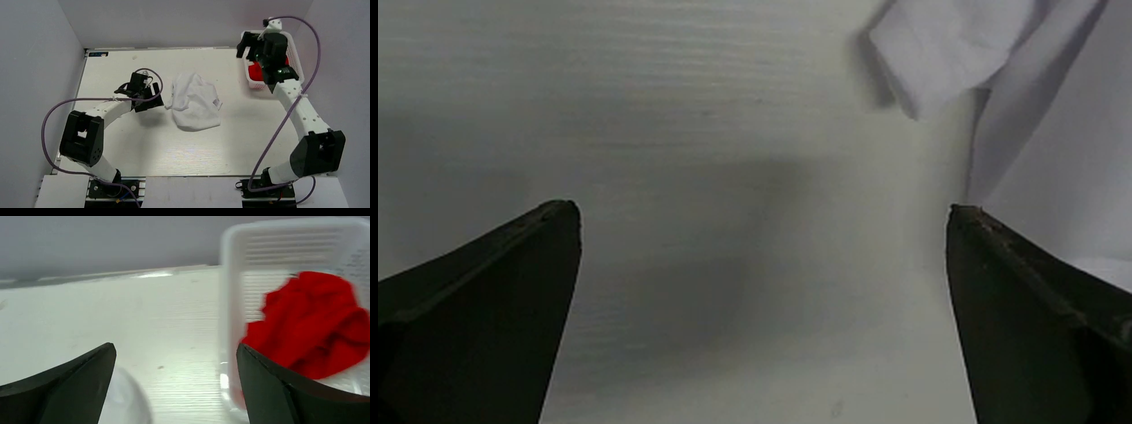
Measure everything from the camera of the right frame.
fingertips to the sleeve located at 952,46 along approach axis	5.7 cm
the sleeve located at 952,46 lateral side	right
